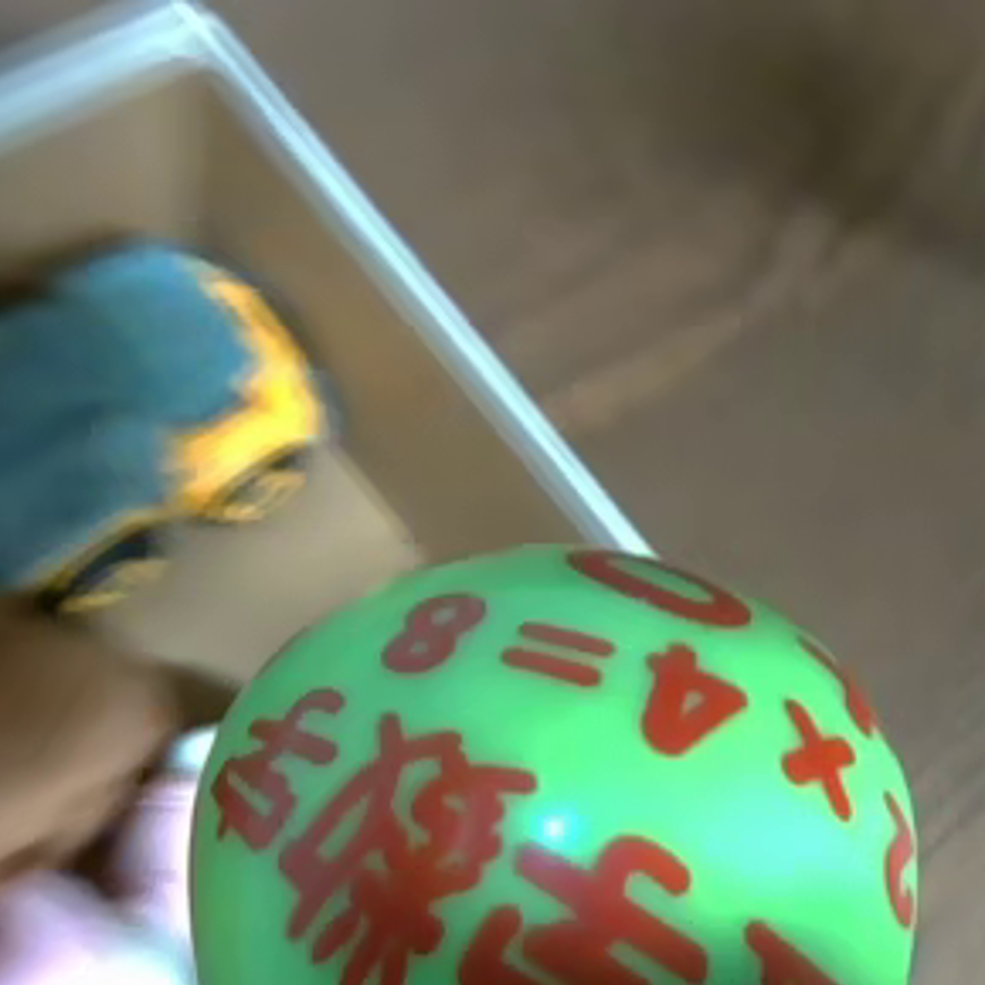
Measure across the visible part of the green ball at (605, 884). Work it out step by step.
Real size ≈ 4.9 cm
Endpoints: (191, 884), (915, 884)
Size in pixels = 915 - 191 = 724 px
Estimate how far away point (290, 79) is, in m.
0.341
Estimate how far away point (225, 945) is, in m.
0.069
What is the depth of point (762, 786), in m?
0.069
